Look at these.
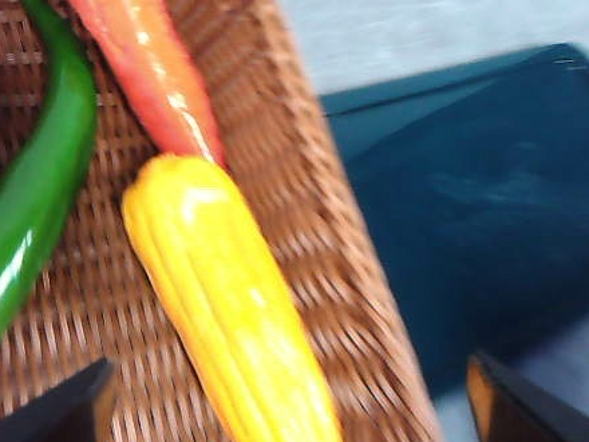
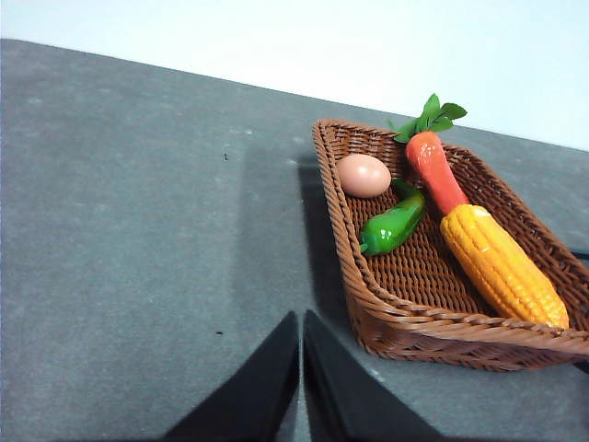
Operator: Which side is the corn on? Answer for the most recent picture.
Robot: Right.
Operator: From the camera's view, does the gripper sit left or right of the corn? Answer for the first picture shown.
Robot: Right.
